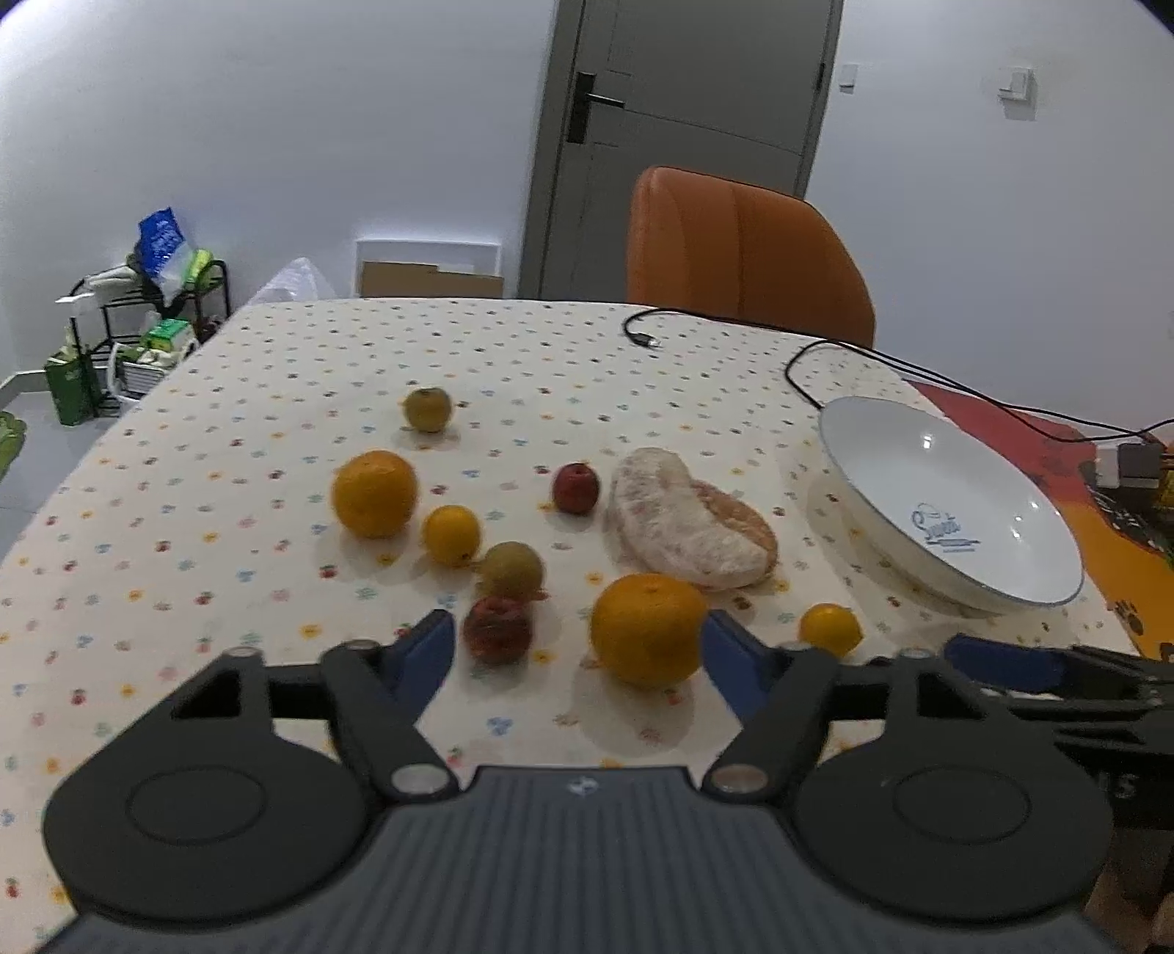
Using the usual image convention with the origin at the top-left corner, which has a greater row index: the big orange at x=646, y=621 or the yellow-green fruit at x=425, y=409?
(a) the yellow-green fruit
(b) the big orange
b
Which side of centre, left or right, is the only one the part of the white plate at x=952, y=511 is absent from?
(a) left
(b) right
a
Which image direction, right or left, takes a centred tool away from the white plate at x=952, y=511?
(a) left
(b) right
a
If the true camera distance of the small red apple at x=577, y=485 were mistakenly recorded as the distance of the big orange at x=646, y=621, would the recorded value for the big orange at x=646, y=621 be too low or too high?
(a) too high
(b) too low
a
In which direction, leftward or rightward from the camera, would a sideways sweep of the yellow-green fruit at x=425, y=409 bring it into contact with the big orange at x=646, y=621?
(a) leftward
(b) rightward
b
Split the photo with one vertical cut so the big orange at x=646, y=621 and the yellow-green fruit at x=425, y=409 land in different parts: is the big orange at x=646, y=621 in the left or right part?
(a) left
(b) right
b
